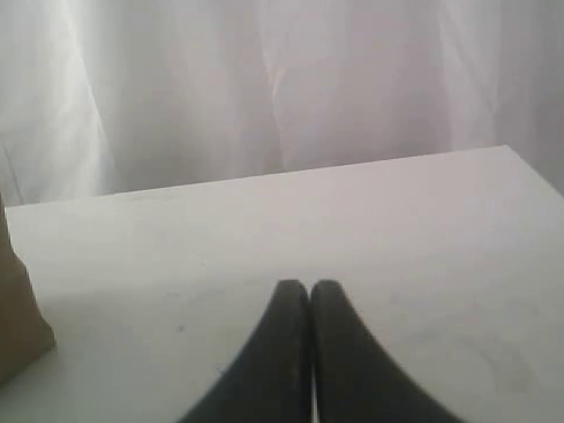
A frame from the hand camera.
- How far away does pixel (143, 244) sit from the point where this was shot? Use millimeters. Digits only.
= 642
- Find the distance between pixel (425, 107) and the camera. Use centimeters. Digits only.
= 79.9
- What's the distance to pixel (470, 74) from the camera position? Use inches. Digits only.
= 30.3
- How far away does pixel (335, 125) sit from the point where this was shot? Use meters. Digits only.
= 0.818
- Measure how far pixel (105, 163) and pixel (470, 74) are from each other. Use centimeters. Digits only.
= 53.9
